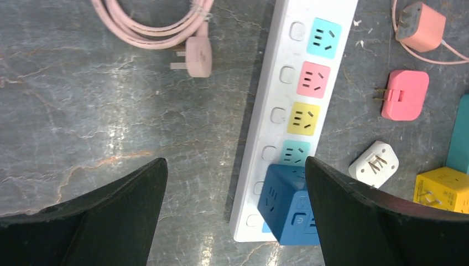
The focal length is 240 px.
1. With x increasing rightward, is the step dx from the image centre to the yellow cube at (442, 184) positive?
yes
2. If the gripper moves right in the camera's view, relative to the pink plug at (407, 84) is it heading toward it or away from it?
toward it
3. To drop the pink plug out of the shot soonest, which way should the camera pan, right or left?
left
